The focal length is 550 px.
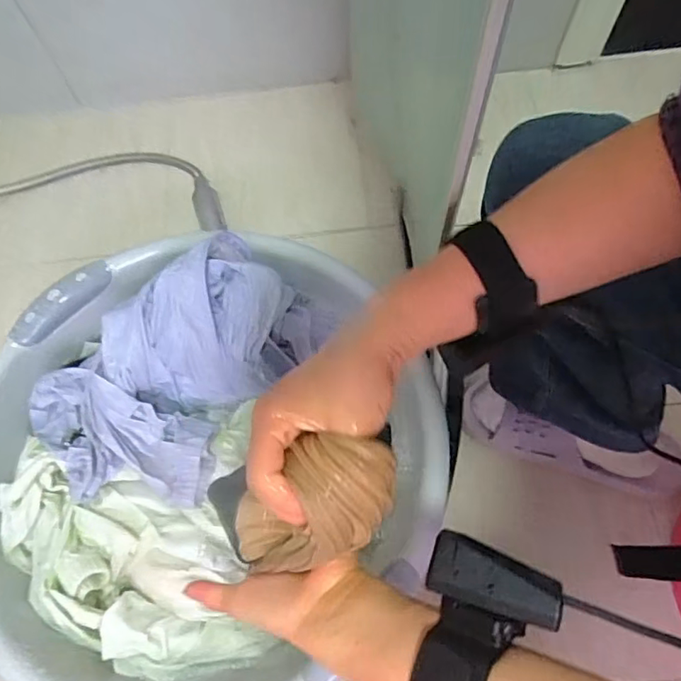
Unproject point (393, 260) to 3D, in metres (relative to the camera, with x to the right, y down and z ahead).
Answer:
(0.082, -0.124, 0.844)

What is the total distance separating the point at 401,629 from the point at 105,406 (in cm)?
34.2

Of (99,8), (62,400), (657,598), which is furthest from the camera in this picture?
(99,8)

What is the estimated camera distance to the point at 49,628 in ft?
1.559

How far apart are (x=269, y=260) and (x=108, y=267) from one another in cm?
17.1

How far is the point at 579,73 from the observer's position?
38.47 inches

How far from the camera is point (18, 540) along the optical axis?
497 mm

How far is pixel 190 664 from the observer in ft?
1.528

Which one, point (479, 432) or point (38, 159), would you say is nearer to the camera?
point (479, 432)

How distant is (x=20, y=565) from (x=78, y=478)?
0.338 ft

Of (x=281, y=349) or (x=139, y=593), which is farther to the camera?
(x=281, y=349)

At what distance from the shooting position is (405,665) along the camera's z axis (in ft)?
0.928

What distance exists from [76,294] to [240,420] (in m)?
0.214

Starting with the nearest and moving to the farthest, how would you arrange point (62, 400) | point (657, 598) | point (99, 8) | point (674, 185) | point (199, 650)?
point (674, 185) < point (199, 650) < point (62, 400) < point (657, 598) < point (99, 8)

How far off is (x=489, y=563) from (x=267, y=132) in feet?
2.419

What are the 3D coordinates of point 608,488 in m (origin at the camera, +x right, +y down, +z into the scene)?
(0.324, 0.179, 0.664)

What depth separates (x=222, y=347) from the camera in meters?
0.518

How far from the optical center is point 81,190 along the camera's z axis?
0.836 meters

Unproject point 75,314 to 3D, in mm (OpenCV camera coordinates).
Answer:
(-275, -27, 569)

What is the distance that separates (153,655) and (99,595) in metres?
0.079

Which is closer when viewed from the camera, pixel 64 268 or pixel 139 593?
pixel 139 593

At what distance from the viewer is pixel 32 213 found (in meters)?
0.829

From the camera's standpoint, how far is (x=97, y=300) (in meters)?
0.577
